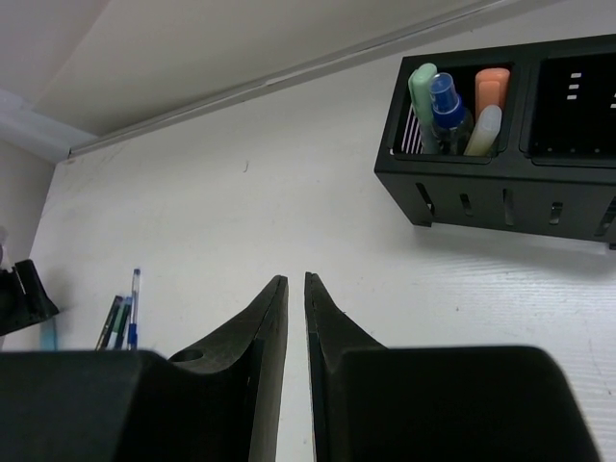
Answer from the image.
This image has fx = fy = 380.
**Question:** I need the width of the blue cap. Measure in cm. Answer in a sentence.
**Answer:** The width of the blue cap is 2.0 cm.

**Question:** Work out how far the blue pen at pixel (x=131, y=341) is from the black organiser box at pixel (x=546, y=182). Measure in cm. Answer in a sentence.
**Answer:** A straight line from the blue pen at pixel (x=131, y=341) to the black organiser box at pixel (x=546, y=182) would be 53.8 cm long.

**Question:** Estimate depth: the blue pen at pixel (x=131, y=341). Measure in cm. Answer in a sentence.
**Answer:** Along the camera's viewing axis, the blue pen at pixel (x=131, y=341) is 53.9 cm out.

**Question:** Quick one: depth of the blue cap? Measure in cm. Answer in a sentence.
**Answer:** Looking through the camera, the blue cap is about 27.5 cm away.

